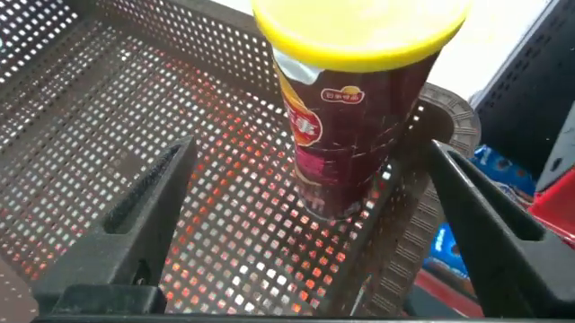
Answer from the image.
[request] Work out how far the can @ (x=360, y=135) is from the camera's viewpoint. [cm] Answer in a sentence.
[reply] The distance between the lens and the can @ (x=360, y=135) is 11.7 cm.
[request] Please compute the straight-line distance between the point at (x=304, y=93) and the can @ (x=360, y=135). [cm] Tell me briefly.
[reply] Straight-line distance, the point at (x=304, y=93) to the can @ (x=360, y=135): 3.2 cm.
[request] Which is further off, the point at (x=342, y=28) or the point at (x=163, y=141)? Answer in a sentence.
[reply] Between the point at (x=342, y=28) and the point at (x=163, y=141), the greater distance from the camera belongs to the point at (x=163, y=141).
[request] depth from camera for the point at (x=285, y=278)
[cm] Tell me briefly.
[reply] The point at (x=285, y=278) sits 25.8 cm from the camera.
[request] So is the point at (x=289, y=183) further from the camera than 12 cm, would you say?
[reply] Yes.
[request] Estimate the distance that separates the point at (x=285, y=278) and the point at (x=289, y=183). [cm] Answer in a sentence.
[reply] A string stretched from the point at (x=285, y=278) to the point at (x=289, y=183) would measure 9.0 cm.
